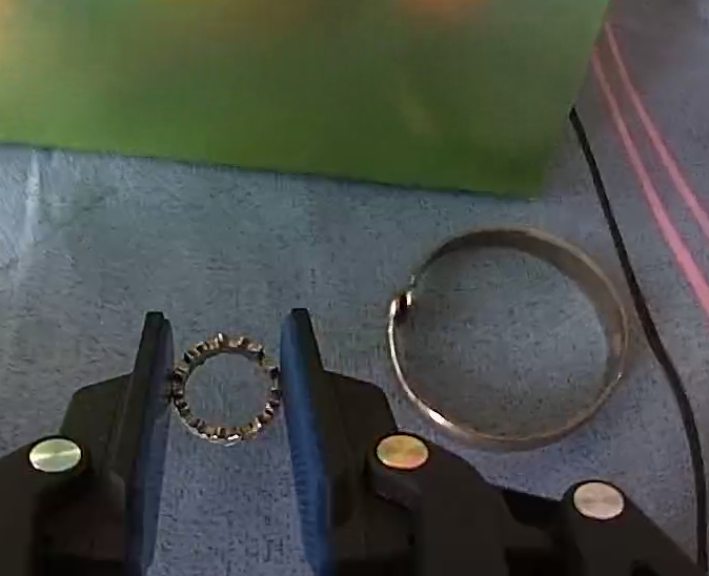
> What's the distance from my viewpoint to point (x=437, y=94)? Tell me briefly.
Roughly 15 centimeters.
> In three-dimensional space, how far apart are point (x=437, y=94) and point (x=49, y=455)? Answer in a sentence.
They're about 12 centimeters apart.
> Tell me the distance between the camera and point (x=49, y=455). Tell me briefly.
Estimated at 7 centimeters.
